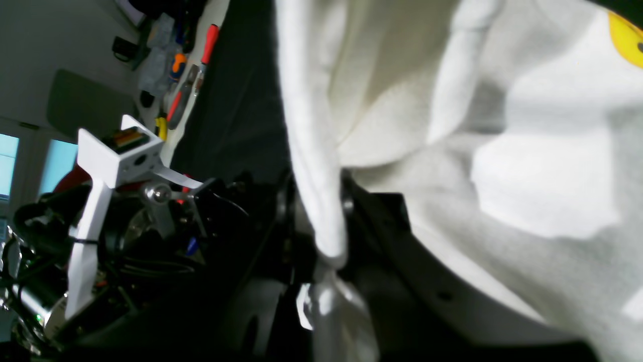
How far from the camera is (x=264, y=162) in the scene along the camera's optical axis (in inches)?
14.24

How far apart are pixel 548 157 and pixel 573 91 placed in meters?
0.032

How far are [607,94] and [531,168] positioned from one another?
4.1 cm

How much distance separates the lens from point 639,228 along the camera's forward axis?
0.103 metres

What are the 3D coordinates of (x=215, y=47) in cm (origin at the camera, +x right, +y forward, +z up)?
(-22.0, 57.0, 27.9)

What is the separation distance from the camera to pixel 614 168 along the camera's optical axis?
0.112 meters

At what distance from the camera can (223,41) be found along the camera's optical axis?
547 millimetres

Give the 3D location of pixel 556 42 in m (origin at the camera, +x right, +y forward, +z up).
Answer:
(0.115, 0.133, 0.068)

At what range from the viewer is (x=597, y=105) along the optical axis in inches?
4.67

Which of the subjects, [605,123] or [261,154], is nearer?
[605,123]

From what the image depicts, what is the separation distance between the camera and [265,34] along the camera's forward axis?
1.412 ft

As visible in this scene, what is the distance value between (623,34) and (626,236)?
89 mm

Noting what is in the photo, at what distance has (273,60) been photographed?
0.398 meters

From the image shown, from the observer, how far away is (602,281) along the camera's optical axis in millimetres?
108

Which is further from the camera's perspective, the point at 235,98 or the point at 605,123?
the point at 235,98

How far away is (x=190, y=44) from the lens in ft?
2.360

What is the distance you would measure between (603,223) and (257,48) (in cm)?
45.8

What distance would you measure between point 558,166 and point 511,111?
3.5cm

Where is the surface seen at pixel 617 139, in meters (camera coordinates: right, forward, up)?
(0.123, 0.113, 0.018)

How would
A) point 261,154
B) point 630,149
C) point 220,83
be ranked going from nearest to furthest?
point 630,149
point 261,154
point 220,83

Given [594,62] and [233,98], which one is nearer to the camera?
[594,62]

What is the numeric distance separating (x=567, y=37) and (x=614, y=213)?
0.085 m

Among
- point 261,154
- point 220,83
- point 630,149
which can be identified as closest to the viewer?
point 630,149
